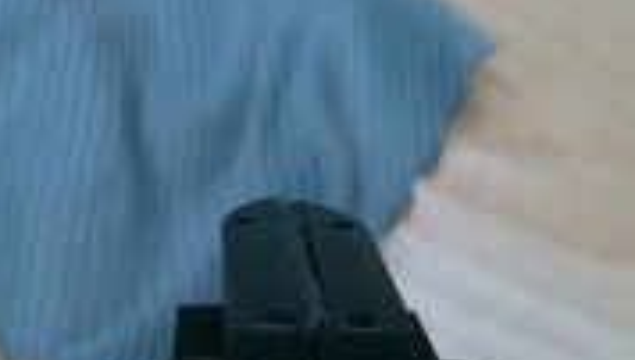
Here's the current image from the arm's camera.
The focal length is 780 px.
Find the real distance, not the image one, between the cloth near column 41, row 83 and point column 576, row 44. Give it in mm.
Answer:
The distance is about 119 millimetres.
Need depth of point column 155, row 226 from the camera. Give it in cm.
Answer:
13.8 centimetres.
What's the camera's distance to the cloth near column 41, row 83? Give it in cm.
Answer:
Depth: 15.5 centimetres.
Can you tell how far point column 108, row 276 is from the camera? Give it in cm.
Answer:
Its depth is about 12.6 centimetres.
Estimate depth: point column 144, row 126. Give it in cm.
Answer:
Around 15.6 centimetres.
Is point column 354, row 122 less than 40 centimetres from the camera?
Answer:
yes
